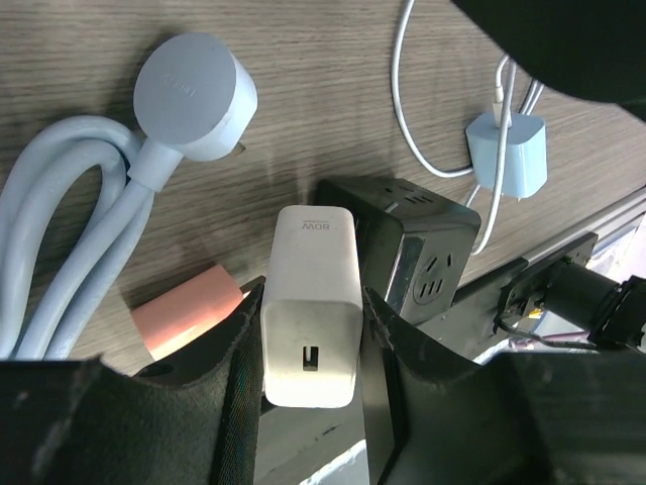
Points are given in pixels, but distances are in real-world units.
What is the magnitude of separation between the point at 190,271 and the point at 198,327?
0.100 ft

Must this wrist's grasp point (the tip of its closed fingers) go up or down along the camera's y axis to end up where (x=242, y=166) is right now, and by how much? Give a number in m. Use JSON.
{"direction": "up", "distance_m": 0.051}

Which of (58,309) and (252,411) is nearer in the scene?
(252,411)

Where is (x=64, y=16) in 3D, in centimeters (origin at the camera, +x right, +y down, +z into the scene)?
(-7.4, -6.5, 11.2)

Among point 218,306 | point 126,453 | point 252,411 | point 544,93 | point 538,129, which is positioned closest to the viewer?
point 126,453

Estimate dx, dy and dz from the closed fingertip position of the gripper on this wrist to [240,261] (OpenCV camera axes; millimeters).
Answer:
(-36, -10, 39)

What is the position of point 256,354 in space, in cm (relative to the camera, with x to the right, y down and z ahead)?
(-1.8, 3.0, 10.8)

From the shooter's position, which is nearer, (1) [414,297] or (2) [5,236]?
(2) [5,236]

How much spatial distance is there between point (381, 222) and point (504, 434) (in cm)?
12.4

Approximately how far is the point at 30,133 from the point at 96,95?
2.2cm

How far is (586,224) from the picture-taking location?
48.1 centimetres

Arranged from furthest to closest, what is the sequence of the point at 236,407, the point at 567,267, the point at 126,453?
the point at 567,267 → the point at 236,407 → the point at 126,453

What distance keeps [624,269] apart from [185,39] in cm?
79.6

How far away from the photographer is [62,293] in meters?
0.12

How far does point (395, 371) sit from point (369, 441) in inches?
1.65

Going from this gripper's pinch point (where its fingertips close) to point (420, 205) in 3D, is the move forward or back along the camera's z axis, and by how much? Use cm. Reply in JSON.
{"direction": "forward", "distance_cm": 3.1}

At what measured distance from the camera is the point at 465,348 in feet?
1.33

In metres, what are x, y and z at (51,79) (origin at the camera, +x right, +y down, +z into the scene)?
(-0.081, -0.049, 0.116)

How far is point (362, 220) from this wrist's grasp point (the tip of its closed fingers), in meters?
0.04

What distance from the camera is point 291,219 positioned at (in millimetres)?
147

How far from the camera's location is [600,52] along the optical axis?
61 mm

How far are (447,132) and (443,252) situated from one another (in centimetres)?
9.7

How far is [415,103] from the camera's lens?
8.37 inches

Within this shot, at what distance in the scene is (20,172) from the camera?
0.11m

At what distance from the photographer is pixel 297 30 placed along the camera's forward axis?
15.5 centimetres

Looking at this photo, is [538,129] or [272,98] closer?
[272,98]

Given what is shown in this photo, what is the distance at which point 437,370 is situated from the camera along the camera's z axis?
71 mm
